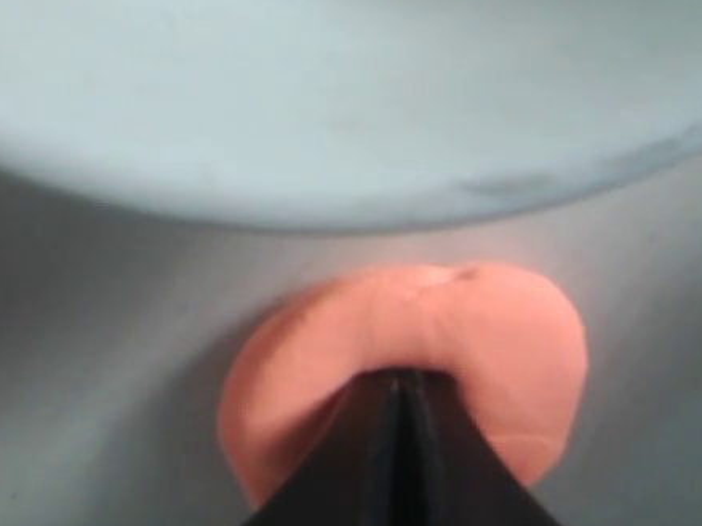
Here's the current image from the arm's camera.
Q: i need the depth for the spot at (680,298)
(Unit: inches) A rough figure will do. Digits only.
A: 4
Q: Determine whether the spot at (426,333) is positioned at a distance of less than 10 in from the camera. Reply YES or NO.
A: YES
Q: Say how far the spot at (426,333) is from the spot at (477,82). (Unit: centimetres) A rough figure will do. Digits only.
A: 6
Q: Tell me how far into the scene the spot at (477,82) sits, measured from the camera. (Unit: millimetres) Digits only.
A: 51
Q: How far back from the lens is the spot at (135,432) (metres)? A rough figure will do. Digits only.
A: 0.11
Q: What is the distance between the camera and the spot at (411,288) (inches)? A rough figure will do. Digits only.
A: 4
